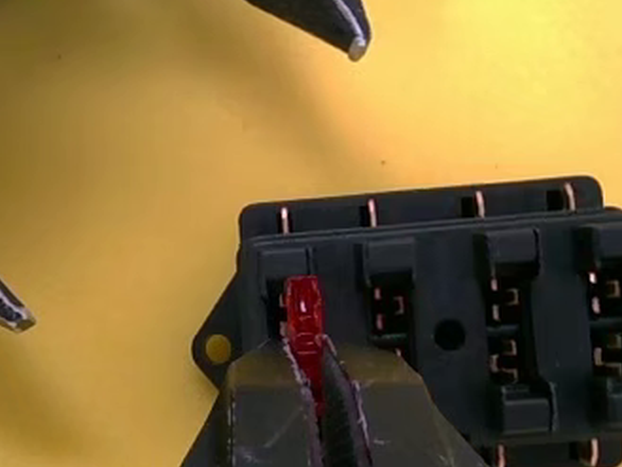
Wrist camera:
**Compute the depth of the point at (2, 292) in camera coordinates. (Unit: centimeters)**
11.0 cm

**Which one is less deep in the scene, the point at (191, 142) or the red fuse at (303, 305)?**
The red fuse at (303, 305)

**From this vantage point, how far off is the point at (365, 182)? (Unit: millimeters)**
152 mm

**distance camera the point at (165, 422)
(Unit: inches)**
5.1 in

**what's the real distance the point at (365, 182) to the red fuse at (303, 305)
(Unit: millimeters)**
44 mm

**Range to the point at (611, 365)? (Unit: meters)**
0.124 m

